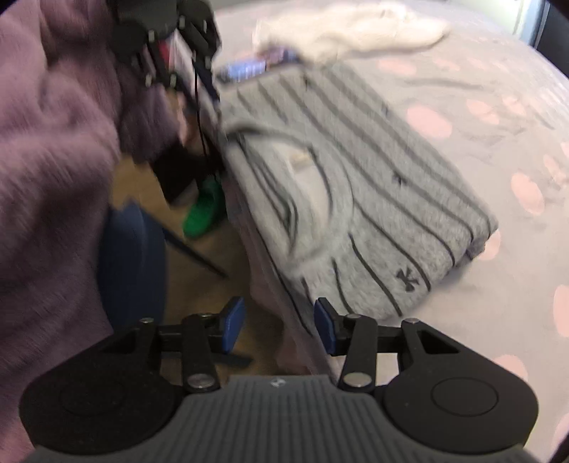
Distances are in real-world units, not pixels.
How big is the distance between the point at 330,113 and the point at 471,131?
229 mm

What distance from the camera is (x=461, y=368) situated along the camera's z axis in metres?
0.053

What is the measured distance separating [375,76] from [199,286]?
0.800 meters

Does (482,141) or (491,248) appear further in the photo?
(482,141)

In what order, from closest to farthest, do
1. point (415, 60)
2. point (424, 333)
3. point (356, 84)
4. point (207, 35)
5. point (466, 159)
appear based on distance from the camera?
point (424, 333), point (207, 35), point (466, 159), point (356, 84), point (415, 60)

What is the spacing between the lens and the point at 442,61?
1.370 ft

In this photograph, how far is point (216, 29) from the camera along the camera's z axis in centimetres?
23.7

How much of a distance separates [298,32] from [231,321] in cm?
56.2

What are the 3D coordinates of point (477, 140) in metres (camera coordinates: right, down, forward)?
(0.297, -0.150, 0.302)

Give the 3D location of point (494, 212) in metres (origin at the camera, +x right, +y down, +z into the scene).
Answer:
(0.266, -0.034, 0.252)

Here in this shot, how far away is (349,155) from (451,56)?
510 millimetres

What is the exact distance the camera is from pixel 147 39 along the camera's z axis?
20.1 centimetres

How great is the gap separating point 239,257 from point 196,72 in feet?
2.282

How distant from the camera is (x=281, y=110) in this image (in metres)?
0.306

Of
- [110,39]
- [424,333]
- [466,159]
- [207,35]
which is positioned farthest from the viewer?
[466,159]

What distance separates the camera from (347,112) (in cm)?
31.2

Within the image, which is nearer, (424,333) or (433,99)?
(424,333)

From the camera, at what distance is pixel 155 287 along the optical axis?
0.300 m

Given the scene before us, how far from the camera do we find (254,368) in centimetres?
71.0

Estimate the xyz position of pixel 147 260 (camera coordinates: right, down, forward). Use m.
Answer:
(-0.158, 0.024, 0.291)

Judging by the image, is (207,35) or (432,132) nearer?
(207,35)

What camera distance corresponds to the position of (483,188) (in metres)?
0.269

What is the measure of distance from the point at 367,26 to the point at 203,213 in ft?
2.551
